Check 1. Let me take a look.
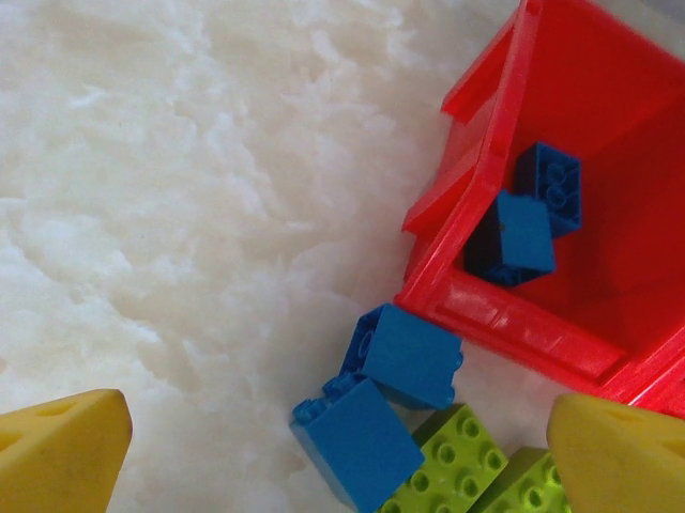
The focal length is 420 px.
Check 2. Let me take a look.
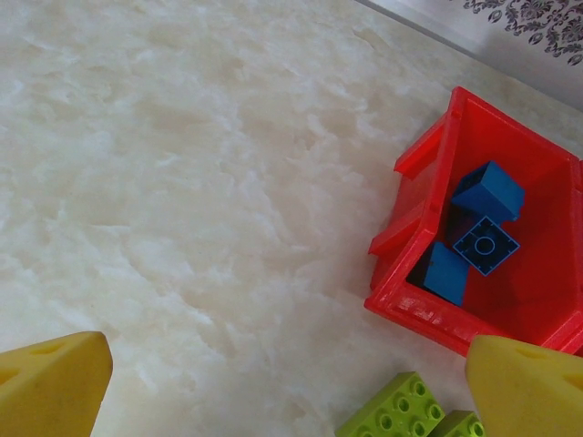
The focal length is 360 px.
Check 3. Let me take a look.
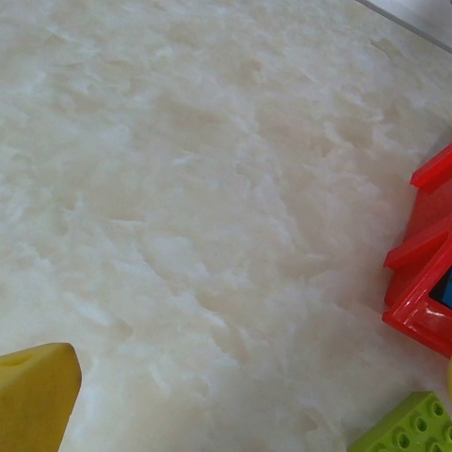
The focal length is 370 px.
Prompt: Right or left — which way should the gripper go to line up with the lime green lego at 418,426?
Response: right

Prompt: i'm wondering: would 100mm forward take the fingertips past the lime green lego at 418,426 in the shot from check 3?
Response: Yes

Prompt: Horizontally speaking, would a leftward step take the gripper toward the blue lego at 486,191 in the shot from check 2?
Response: No

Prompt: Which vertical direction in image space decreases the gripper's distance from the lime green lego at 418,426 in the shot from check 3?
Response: down

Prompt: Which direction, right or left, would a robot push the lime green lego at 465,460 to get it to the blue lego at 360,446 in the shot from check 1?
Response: left

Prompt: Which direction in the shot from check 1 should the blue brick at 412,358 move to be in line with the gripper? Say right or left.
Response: left

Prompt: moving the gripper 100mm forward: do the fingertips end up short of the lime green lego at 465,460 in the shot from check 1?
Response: No

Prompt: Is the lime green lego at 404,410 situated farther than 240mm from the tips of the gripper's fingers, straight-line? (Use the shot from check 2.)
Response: No

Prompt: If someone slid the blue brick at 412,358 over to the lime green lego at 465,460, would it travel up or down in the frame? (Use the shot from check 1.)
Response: down

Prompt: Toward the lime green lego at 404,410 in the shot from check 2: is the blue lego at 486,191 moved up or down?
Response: down

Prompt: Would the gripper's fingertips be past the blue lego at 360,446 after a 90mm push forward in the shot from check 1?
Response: Yes

